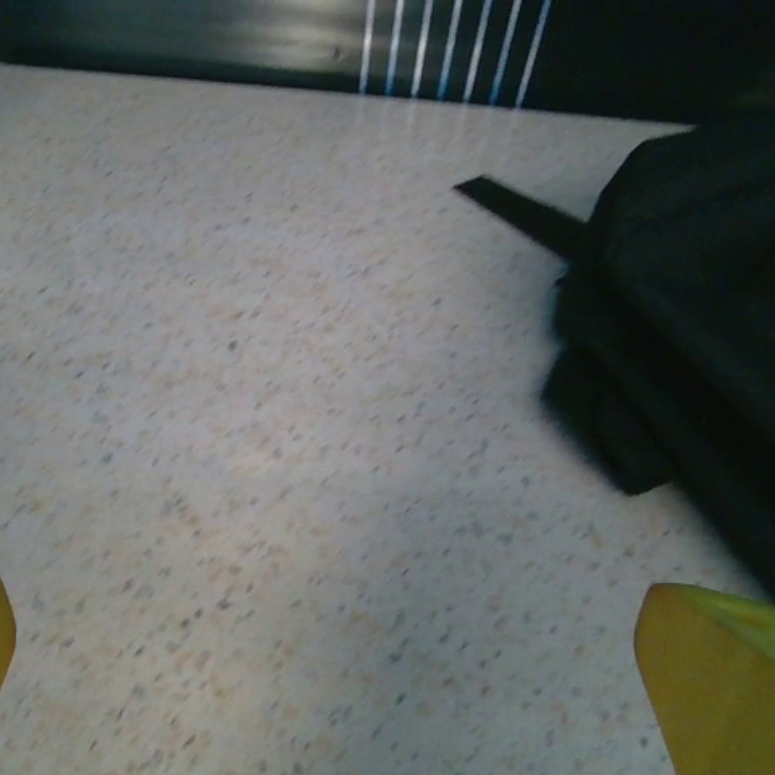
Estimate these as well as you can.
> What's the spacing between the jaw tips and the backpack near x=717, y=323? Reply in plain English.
Around 17.6 cm to the backpack near x=717, y=323.
